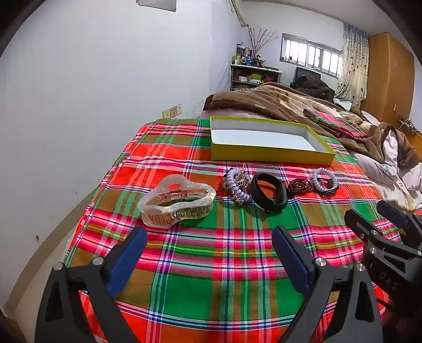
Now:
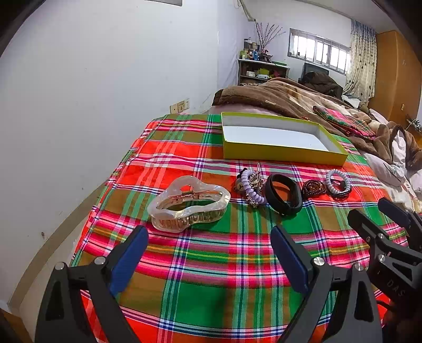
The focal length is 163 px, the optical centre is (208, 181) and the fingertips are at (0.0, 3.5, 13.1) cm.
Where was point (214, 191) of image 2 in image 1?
[201, 189]
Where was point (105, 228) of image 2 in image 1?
[98, 225]
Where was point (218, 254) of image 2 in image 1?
[205, 248]
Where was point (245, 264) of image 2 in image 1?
[231, 258]
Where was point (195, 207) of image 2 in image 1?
[182, 203]
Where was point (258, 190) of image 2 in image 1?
[243, 189]
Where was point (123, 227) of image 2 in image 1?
[115, 224]
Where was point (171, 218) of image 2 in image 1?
[159, 213]
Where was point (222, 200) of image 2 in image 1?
[208, 197]
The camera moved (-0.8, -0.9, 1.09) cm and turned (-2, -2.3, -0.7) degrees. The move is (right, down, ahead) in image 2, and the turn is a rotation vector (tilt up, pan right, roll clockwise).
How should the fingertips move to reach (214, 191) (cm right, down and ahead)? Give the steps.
Match in image 1: (201, 189)
Lens distortion: small
Without the rotation = (201, 189) rotated by (2, 2.3, 0.7) degrees = (207, 183)
Shift in y = 183 - 191 = -8 px, too small to triangulate
Depth by eye ~ 18.5 cm
Right of the camera = (x - centre x) * depth / focal length = (214 - 208) * 18.5 / 163 = 0.7 cm
Down from the camera = (y - centre y) * depth / focal length = (191 - 181) * 18.5 / 163 = 1.1 cm
Offset = (right, down, depth) - fingertips = (0.7, 1.1, 18.5) - (0.0, 3.5, 13.1) = (0.7, -2.4, 5.4) cm
If I closed now, would that point be between the fingertips? no
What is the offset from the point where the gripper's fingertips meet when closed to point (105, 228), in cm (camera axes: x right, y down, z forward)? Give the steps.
Match in image 1: (98, 225)
Lens distortion: large, but it has little effect on this depth
Without the rotation = (98, 225) rotated by (2, 2.3, 0.7) degrees = (108, 217)
Shift in y = 217 - 228 = -11 px
Pixels from centre = 217 - 181 = 36 px
Depth = (focal length * move down - pixels from centre * move ahead) / shift = (163 * (-0.9) - 36 * 1.09) / (-11) = (-146.7 - 39.24) / (-11) = -185.94 / (-11) = 16.9 cm
Right of the camera ~ -12.9 cm
Down from the camera ~ 5.9 cm
Offset = (right, down, depth) - fingertips = (-12.9, 5.9, 16.9) - (0.0, 3.5, 13.1) = (-12.9, 2.4, 3.8) cm
If I closed now, would that point be between the fingertips? no
